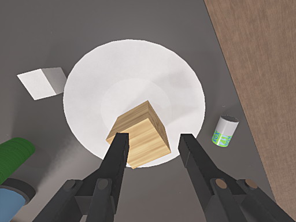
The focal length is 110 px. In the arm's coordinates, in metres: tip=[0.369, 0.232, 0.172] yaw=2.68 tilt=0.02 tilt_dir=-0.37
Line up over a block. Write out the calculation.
Block: at (142, 134)
Going straight down, the gripper lands at: (151, 103)
Offset right in the image: about -0.012 m
Offset up in the image: about -0.017 m
Image right, in the arm's axes = (cos(yaw), sin(yaw)) = (cos(2.68), sin(2.68)) = (-0.895, 0.445)
Image up, in the arm's axes = (-sin(yaw), cos(yaw)) = (-0.445, -0.895)
Move = offset right * image right + offset up * image up = -0.012 * (-0.895, 0.445) + (-0.017) * (-0.445, -0.895) = (0.018, 0.010) m
Target = tip + move = (0.369, 0.232) + (0.018, 0.010) = (0.387, 0.242) m
Distance to move = sqrt(0.018^2 + 0.010^2) = 0.021 m
Lined up to begin with (within 0.02 m)? 0.021 >= 0.02, so no
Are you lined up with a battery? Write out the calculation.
Battery: at (224, 130)
Going straight down, the gripper lands at: (151, 103)
Offset right in the image: about 0.122 m
Offset up in the image: about -0.035 m
Image right, in the arm's axes = (cos(yaw), sin(yaw)) = (cos(2.68), sin(2.68)) = (-0.895, 0.445)
Image up, in the arm's axes = (-sin(yaw), cos(yaw)) = (-0.445, -0.895)
Move = offset right * image right + offset up * image up = 0.122 * (-0.895, 0.445) + (-0.035) * (-0.445, -0.895) = (-0.094, 0.086) m
Target = tip + move = (0.369, 0.232) + (-0.094, 0.086) = (0.275, 0.318) m
Distance to move = sqrt((-0.094)^2 + 0.086^2) = 0.127 m
Lined up (within 0.02 m)? 0.127 >= 0.02, so no
